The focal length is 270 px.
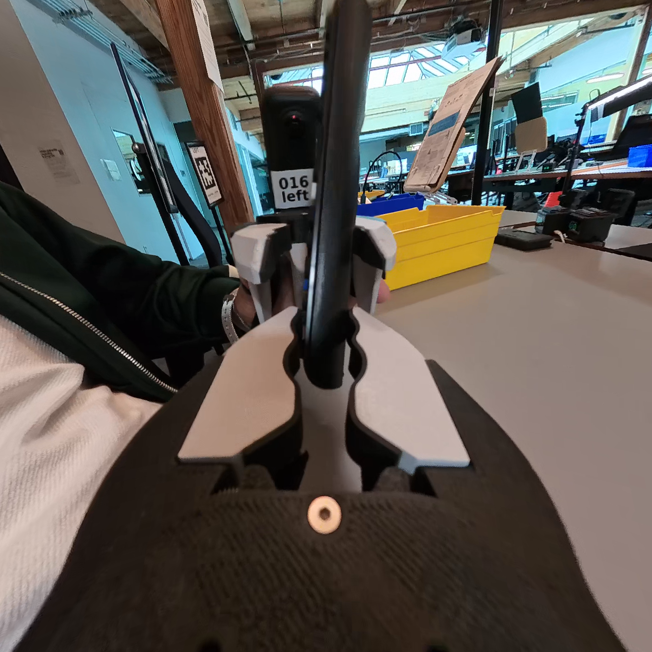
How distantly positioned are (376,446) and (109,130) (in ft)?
16.809

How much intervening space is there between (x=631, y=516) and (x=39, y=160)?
4598 millimetres

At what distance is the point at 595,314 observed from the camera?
0.336 metres

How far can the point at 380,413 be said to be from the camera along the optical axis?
7.5 centimetres

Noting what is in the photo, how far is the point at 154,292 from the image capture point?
35.1 cm

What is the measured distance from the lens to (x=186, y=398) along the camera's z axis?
78mm

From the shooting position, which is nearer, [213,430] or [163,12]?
[213,430]

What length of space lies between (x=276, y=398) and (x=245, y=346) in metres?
0.028

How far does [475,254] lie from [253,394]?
1.840 ft

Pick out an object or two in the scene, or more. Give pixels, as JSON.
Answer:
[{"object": "blue bin", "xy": [391, 204]}]

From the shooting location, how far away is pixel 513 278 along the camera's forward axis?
463 millimetres

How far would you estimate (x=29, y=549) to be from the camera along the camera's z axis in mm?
134

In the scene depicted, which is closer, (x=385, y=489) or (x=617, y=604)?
(x=385, y=489)

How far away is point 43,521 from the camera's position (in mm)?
145

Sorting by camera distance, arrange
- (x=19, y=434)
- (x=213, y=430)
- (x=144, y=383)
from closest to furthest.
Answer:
1. (x=213, y=430)
2. (x=19, y=434)
3. (x=144, y=383)

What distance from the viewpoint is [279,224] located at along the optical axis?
182mm

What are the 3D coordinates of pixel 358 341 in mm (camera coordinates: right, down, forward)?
(12, 6, 104)

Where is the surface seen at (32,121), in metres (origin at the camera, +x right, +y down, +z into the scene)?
(-2.972, -2.074, 2.769)
